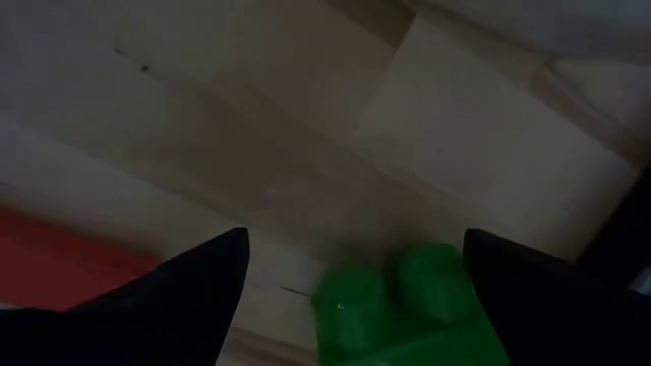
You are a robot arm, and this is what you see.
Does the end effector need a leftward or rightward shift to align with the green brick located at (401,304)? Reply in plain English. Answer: From the hand's current position, the green brick located at (401,304) is to the right.
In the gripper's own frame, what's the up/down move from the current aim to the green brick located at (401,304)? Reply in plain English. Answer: In the gripper frame, the vertical correction needed to align with the green brick located at (401,304) is 2.0 centimetres down.
